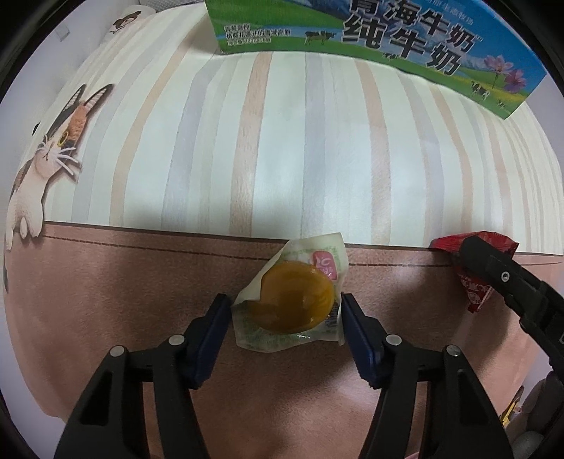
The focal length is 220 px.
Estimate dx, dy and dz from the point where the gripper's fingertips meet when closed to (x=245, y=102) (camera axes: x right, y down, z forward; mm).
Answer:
(-28, -137, 2)

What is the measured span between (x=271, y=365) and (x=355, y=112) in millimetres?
184

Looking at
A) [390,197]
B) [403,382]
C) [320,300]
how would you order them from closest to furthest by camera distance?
[403,382] < [320,300] < [390,197]

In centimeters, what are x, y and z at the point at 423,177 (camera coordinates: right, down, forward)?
(10.7, -5.0, 13.5)

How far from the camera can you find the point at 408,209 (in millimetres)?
132

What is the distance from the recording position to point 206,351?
0.072 m

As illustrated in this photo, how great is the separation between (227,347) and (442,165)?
0.212m

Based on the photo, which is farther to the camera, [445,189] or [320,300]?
[445,189]

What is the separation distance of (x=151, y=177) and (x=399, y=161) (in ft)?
0.581

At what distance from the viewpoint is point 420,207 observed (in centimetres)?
13.3

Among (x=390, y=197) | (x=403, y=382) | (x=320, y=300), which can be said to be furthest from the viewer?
(x=390, y=197)

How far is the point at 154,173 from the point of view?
0.124m

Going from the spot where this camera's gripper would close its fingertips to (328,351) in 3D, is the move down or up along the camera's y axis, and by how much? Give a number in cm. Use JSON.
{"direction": "down", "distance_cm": 3.3}

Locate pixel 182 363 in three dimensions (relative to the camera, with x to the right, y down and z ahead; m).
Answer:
(-0.037, 0.044, 0.064)

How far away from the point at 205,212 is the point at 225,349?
84 mm

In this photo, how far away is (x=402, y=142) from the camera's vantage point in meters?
0.135

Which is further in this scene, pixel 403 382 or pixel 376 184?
pixel 376 184

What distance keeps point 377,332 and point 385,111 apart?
0.529 ft

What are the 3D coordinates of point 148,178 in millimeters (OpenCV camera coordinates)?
(-94, -44, 124)

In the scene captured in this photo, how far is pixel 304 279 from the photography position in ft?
0.318

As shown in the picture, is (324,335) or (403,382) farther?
(324,335)

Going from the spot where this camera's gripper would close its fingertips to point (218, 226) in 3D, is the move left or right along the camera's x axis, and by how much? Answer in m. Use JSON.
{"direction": "left", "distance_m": 0.039}

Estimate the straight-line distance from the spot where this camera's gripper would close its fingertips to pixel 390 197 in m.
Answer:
0.097

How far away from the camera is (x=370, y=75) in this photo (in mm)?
143

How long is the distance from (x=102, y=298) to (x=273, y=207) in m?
0.140

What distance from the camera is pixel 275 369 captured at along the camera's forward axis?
0.117 meters

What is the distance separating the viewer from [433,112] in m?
0.143
